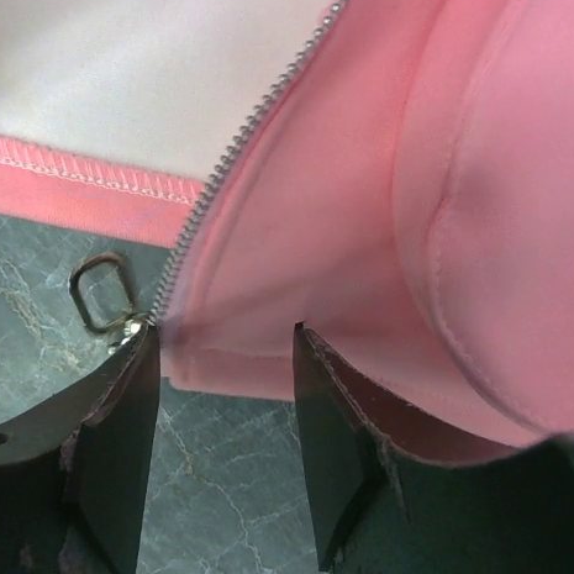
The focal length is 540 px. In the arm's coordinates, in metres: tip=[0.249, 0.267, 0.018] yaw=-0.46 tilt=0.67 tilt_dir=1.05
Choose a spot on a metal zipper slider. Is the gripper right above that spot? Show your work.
Metal zipper slider: at (131, 315)
Spot straight below the gripper: (225, 333)
Offset right in the picture ≈ -0.028 m
Offset up in the picture ≈ 0.004 m
Picture right, in the arm's axes = (cos(yaw), sin(yaw)) = (cos(-0.46), sin(-0.46)) = (0.896, -0.444)
Picture up, in the arm's axes = (-sin(yaw), cos(yaw)) = (0.444, 0.896)
Move = offset right × picture right + offset up × picture up = -0.028 × (0.896, -0.444) + 0.004 × (0.444, 0.896) = (-0.023, 0.016) m
Goal = tip + move = (0.249, 0.267) + (-0.023, 0.016) = (0.226, 0.283) m
Distance to move = √((-0.023)² + 0.016²) = 0.028 m
Lined up (within 0.02 m)? 0.028 ≥ 0.02, so no
